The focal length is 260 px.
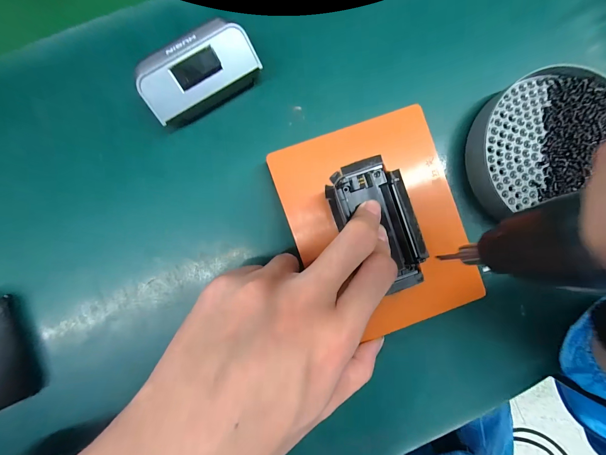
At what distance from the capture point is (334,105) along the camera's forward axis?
7.87 inches

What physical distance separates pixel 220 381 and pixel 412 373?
15.0 centimetres

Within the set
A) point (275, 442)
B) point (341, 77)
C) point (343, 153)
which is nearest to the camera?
point (275, 442)

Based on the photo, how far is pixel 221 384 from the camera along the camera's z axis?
11.2cm

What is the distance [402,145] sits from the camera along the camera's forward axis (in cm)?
17.7

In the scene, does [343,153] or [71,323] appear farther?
[71,323]

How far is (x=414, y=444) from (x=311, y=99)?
25.9cm

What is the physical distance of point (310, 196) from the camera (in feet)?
0.571

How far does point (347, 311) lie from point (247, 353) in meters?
0.050

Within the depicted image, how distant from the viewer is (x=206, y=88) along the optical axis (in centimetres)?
17.1

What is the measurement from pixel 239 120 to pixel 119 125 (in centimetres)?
8.6

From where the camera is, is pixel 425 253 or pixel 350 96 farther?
pixel 350 96

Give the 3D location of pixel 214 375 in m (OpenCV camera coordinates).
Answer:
(-0.038, 0.063, 0.113)

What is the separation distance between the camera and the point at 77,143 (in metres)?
0.192

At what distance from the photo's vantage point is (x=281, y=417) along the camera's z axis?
11.2cm

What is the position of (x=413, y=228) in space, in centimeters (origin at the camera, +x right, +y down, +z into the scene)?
(7.4, 0.1, 17.7)

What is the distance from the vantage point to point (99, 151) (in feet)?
0.648

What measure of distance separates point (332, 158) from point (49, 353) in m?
0.240

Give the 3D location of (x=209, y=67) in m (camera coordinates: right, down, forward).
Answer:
(-0.059, -0.101, 0.167)

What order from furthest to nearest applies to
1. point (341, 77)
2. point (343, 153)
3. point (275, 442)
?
point (341, 77), point (343, 153), point (275, 442)

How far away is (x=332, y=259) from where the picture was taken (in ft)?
0.422

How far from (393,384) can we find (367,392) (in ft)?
0.066

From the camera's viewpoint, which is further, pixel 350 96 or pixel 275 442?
pixel 350 96
